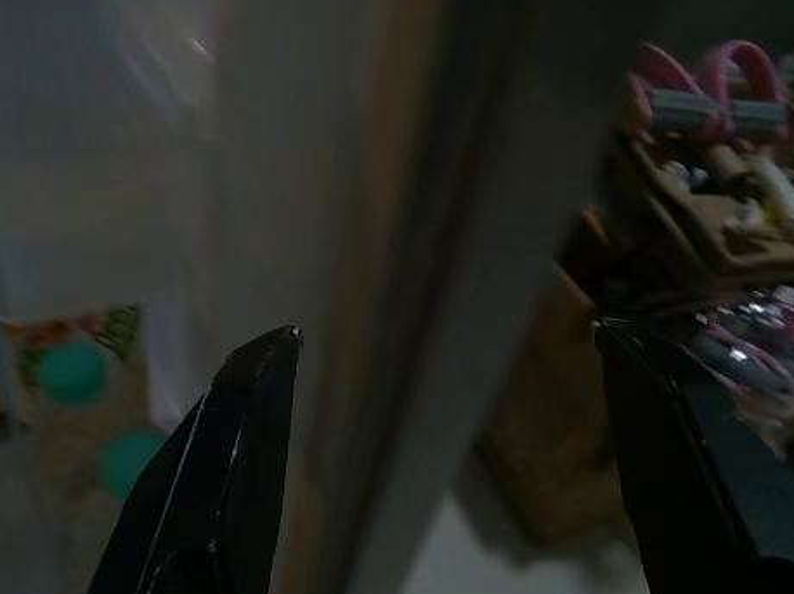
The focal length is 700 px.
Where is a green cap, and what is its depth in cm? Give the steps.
Position in the image: (71, 369)
Endpoints: (39, 374), (106, 374)
Span in the image = 106 - 39 = 67 px
Actual span ~ 2.6 cm
Depth = focal length * actual span / span in the image = 700 * 2.6 / 67 = 27.2 cm
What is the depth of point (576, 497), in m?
0.77
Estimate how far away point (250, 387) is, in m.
0.09
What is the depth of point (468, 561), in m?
0.81
